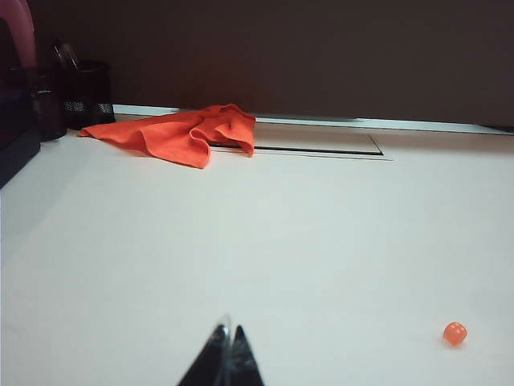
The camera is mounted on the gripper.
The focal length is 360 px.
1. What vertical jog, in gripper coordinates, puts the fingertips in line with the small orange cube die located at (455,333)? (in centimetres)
The gripper should go 14.5 cm down.
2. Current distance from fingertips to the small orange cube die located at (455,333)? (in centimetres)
Close to 24.5 cm.
